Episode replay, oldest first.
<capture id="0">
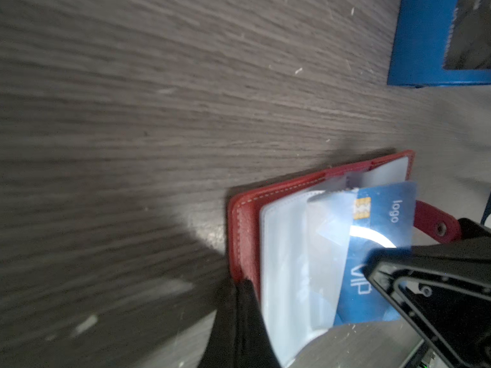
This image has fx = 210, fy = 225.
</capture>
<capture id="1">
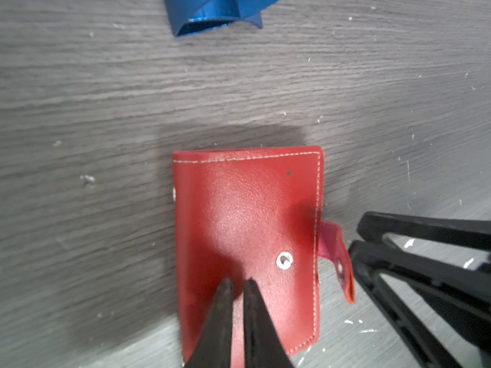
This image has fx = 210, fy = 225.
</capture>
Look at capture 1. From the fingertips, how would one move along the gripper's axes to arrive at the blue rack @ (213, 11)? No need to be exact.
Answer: Left 1cm; up 10cm; forward 3cm.
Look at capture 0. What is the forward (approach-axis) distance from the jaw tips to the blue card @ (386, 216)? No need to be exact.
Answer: 2cm.
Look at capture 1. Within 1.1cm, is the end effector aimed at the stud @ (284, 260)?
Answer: No.
